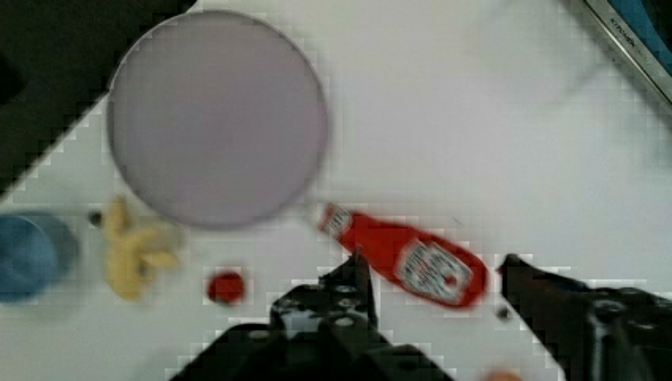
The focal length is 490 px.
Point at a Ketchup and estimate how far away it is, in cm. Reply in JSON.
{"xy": [430, 265], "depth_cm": 54.7}
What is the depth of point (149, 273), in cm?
55.9
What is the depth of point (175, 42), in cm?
52.7
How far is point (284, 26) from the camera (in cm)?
56.8
